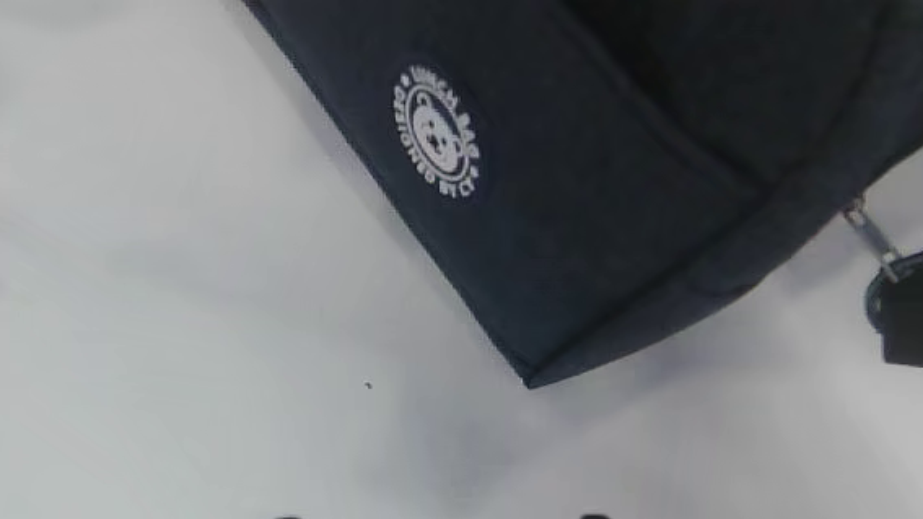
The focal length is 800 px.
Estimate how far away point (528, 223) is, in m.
0.187
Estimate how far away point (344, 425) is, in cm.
24.0
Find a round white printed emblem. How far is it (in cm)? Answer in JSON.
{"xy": [438, 132], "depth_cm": 19.3}
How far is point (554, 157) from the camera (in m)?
0.165
